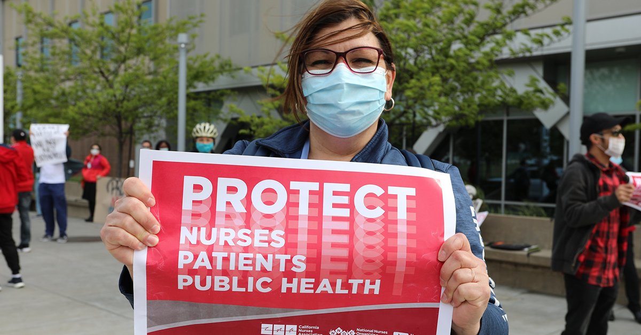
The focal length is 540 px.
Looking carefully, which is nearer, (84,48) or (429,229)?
(429,229)

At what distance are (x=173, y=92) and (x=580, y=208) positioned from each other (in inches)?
540

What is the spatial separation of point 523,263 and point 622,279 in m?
1.22

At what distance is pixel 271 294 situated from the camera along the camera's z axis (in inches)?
55.6

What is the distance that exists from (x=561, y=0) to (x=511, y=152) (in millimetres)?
3882

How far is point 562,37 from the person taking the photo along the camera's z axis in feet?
36.1

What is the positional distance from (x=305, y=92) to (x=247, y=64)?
49.6ft

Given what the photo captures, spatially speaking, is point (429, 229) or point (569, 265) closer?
point (429, 229)

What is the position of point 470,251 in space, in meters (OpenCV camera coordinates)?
(0.39, 0.22, 1.39)

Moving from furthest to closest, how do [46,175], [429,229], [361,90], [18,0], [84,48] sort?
[18,0], [84,48], [46,175], [361,90], [429,229]

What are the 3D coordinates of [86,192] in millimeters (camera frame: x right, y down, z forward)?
(-6039, 654, 13805)

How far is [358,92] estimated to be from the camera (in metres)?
1.76

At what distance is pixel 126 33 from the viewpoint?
52.9ft

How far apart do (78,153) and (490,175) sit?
21593mm

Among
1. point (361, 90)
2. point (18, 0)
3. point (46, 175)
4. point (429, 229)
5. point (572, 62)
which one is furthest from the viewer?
point (18, 0)

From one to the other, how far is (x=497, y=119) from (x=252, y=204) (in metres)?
13.4

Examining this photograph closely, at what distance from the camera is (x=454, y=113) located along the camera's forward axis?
29.2 feet

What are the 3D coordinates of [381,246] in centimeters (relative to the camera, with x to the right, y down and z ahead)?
(16, 21, 141)

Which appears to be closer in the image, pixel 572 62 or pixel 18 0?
pixel 572 62

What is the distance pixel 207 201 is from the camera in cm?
144

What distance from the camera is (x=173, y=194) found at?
1.44 metres

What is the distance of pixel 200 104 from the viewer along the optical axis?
16562mm

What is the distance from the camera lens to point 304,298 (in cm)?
141
